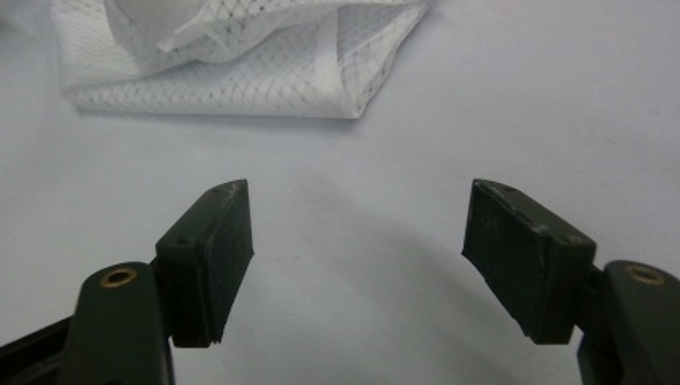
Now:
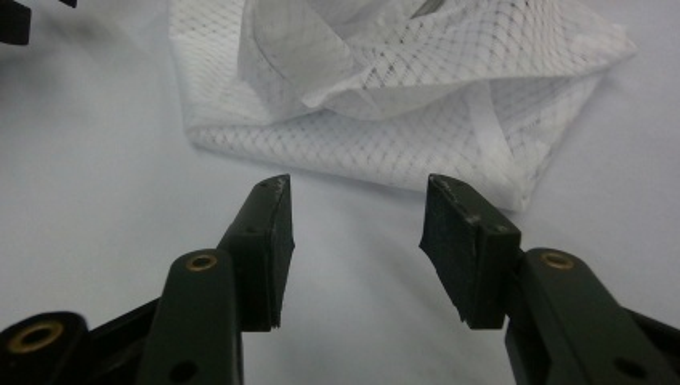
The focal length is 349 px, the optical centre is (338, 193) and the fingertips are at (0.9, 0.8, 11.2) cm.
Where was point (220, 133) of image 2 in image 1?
[96, 92]
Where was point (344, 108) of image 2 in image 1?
[196, 49]
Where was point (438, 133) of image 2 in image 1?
[283, 63]
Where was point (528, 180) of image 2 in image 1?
[360, 92]
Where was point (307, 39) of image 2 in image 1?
out of view
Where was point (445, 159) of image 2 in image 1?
[284, 81]
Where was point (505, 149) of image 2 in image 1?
[336, 67]
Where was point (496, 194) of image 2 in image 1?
[327, 103]
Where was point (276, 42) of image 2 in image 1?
out of view
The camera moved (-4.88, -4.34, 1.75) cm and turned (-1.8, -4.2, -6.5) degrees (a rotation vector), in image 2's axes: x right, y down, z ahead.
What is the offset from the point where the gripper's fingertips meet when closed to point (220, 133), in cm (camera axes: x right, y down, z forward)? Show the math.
Same point in image 1: (96, 92)
Lens distortion: small
Corrected for the turn = (96, 92) rotated by (1.8, 4.2, 6.5) degrees = (143, 60)
Parallax in x = 143 - 220 = -77 px
Pixels from centre = 143 - 338 = -195 px
Depth = (focal length × move right - pixels from centre × move ahead) / parallax = (349 × (-4.88) - (-195) × 1.75) / (-77) = (-1703.12 - (-341.25)) / (-77) = -1361.87 / (-77) = 17.7 cm
Right of the camera = (x - centre x) × depth / focal length = (220 - 338) × 17.7 / 349 = -6.0 cm
Down from the camera = (y - centre y) × depth / focal length = (133 - 193) × 17.7 / 349 = -3.0 cm
From the fingertips = (right, down, depth) - fingertips = (-6.0, -3.0, 17.7) - (0.9, 0.8, 11.2) = (-6.9, -3.8, 6.5) cm
If I closed now, would that point be between the fingertips? no
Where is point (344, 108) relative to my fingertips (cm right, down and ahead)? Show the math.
Same point in image 1: (196, 49)
Lens distortion: small
Corrected for the turn = (196, 49) rotated by (1.8, 4.2, 6.5) degrees = (241, 26)
Parallax in x = 241 - 344 = -103 px
Pixels from centre = 241 - 338 = -97 px
Depth = (focal length × move right - pixels from centre × move ahead) / parallax = (349 × (-4.88) - (-97) × 1.75) / (-103) = (-1703.12 - (-169.75)) / (-103) = -1533.37 / (-103) = 14.9 cm
Right of the camera = (x - centre x) × depth / focal length = (344 - 338) × 14.9 / 349 = 0.3 cm
Down from the camera = (y - centre y) × depth / focal length = (108 - 193) × 14.9 / 349 = -3.6 cm
From the fingertips = (right, down, depth) - fingertips = (0.3, -3.6, 14.9) - (0.9, 0.8, 11.2) = (-0.6, -4.4, 3.7) cm
If I closed now, would that point be between the fingertips? no
